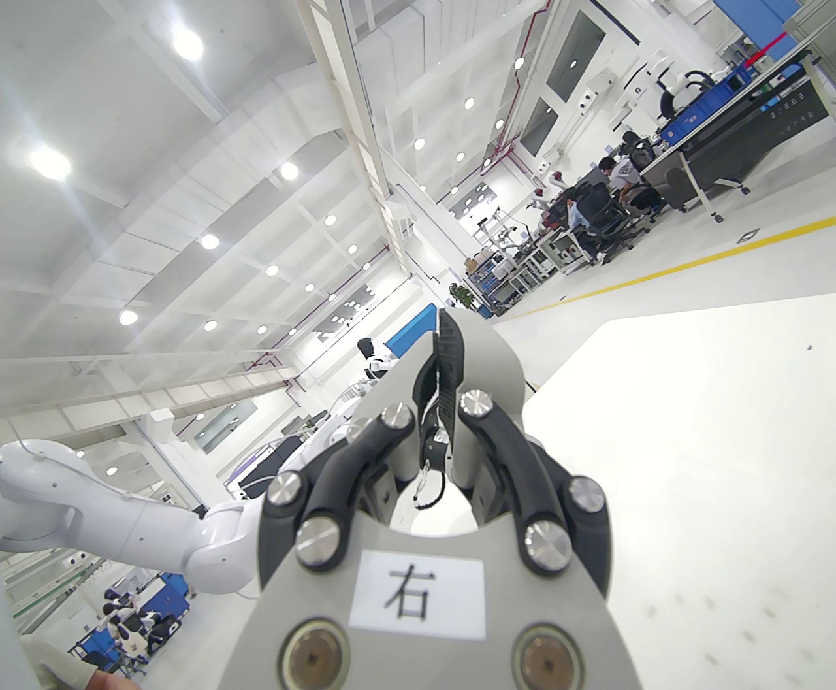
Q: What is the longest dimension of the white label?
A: About 2cm.
